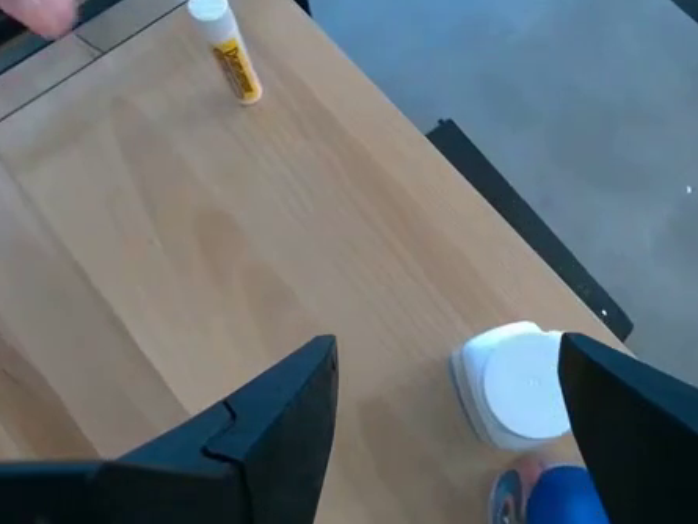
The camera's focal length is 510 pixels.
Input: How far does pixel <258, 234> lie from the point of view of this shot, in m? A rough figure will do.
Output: I'd say 0.29 m.
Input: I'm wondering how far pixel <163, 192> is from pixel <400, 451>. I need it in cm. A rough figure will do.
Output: Straight line: 19 cm.
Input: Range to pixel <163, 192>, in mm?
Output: I'd say 302 mm.
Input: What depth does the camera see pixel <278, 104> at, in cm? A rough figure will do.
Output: Maybe 31 cm.
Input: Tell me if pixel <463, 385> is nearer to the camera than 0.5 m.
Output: Yep
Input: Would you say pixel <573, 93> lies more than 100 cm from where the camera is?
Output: Yep
